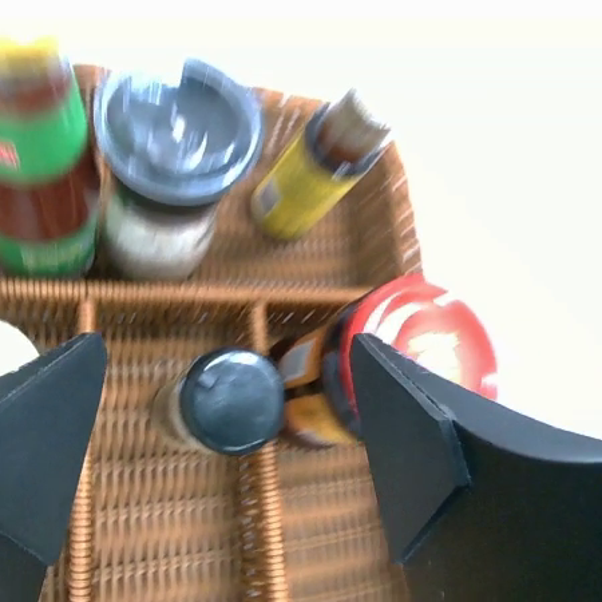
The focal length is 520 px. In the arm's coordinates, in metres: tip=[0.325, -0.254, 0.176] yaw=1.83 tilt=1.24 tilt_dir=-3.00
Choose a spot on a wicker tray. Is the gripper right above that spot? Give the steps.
Wicker tray: at (181, 541)
Where the gripper would land: (180, 379)
Offset right in the image ≈ 0.023 m
Offset up in the image ≈ -0.069 m
Image right, in the arm's axes = (cos(yaw), sin(yaw)) = (cos(1.83), sin(1.83)) = (-0.256, 0.967)
Image up, in the arm's axes = (-sin(yaw), cos(yaw)) = (-0.967, -0.256)
Move = offset right × image right + offset up × image up = 0.023 × (-0.256, 0.967) + (-0.069) × (-0.967, -0.256) = (0.061, 0.040) m
Target = tip + move = (0.325, -0.254) + (0.061, 0.040) = (0.386, -0.214) m
Length of the move = √(0.061² + 0.040²) = 0.073 m
Lined up (within 0.02 m)? 0.073 ≥ 0.02, so no
